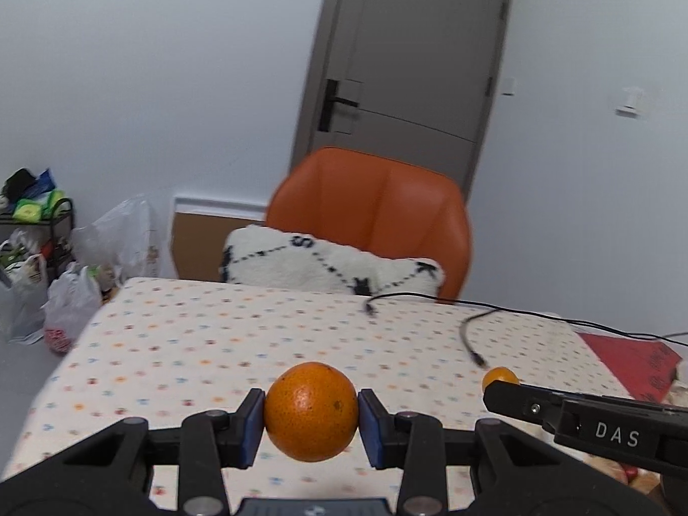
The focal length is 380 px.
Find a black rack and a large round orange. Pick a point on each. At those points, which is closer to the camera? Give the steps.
Black rack: pixel (64, 209), depth: about 137.2 cm
Large round orange: pixel (310, 407), depth: about 13.1 cm
Depths: 13.1 < 137.2
Answer: large round orange
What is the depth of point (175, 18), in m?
1.13
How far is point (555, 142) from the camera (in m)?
1.09
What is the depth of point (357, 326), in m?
0.44
